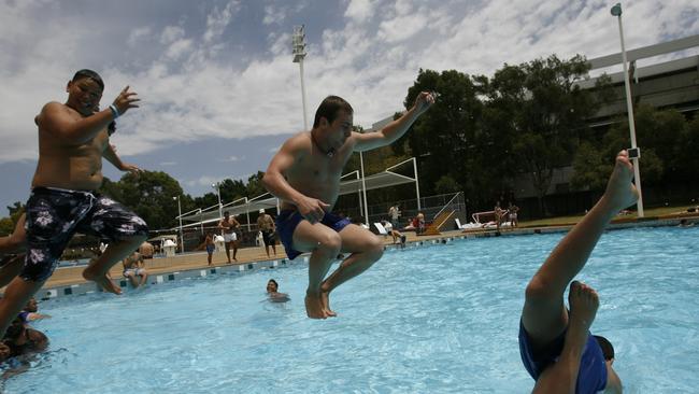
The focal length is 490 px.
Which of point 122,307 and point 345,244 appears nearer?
point 345,244

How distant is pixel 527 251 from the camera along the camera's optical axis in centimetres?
1720

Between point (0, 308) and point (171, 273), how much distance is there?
542 inches

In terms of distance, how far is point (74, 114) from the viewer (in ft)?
10.8

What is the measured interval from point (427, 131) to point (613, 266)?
29485 mm

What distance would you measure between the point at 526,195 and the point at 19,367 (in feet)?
129

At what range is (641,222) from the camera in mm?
19344

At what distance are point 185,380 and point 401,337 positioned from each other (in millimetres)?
3195

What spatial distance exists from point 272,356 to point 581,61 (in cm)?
3526

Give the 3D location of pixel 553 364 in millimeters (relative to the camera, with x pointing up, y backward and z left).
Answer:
(-914, -2695, -1114)

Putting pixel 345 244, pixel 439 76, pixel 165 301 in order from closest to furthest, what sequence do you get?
pixel 345 244
pixel 165 301
pixel 439 76

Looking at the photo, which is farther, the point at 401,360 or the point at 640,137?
the point at 640,137

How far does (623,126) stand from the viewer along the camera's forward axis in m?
33.4

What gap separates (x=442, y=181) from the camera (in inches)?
1507

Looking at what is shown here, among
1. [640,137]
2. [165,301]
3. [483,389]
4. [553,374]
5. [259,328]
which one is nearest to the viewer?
[553,374]

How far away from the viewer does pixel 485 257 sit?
1673cm

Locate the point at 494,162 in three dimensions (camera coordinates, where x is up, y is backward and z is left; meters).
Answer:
(2.75, -38.84, -11.39)

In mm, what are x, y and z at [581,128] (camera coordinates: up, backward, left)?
(5180, -37406, -17580)

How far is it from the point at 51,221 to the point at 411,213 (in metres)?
29.4

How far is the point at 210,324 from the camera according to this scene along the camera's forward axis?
9.88 m

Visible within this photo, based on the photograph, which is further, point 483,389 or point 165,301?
point 165,301

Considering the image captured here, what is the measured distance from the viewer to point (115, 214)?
3.45 meters

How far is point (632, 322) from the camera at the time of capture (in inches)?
288
